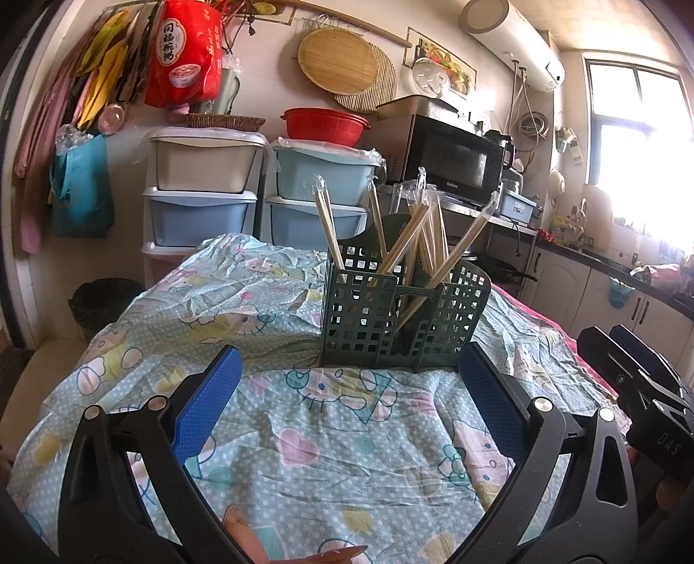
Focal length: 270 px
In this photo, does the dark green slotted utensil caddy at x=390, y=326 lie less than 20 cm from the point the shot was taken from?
No
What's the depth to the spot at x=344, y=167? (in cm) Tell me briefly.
Roughly 73.8 cm from the viewpoint.
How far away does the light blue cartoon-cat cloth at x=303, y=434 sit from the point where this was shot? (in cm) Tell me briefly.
That's 17.8 cm.
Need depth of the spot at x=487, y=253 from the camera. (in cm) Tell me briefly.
The depth is 168.5 cm.
